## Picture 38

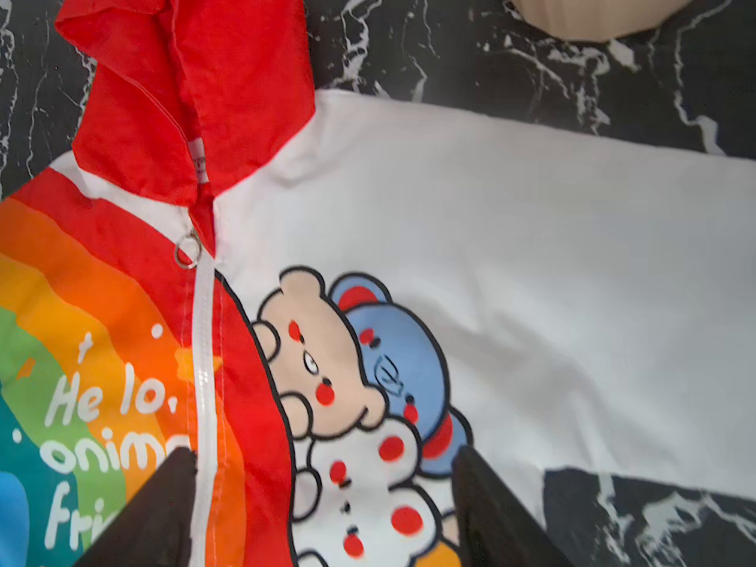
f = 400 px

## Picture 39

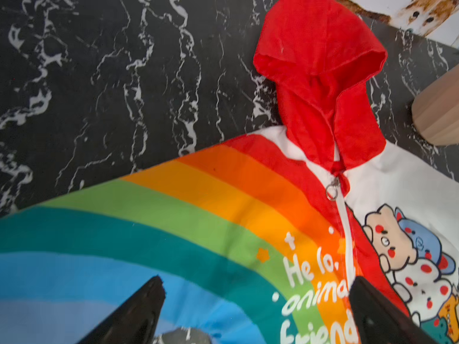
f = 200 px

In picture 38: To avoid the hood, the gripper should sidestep right.
